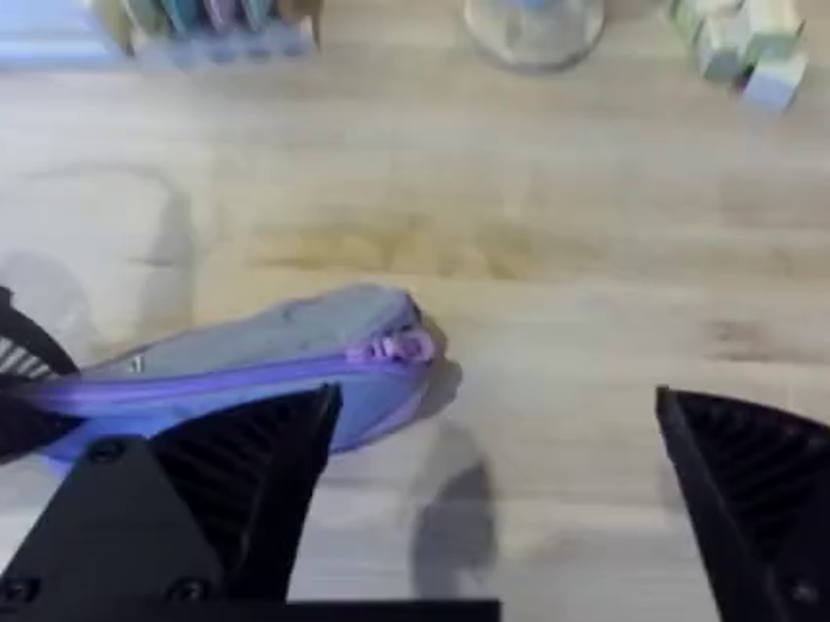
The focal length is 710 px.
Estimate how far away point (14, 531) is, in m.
0.400
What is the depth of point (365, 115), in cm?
49.1
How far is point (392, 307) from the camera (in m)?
0.354
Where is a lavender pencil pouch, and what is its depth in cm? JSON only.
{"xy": [348, 338], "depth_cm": 34.2}
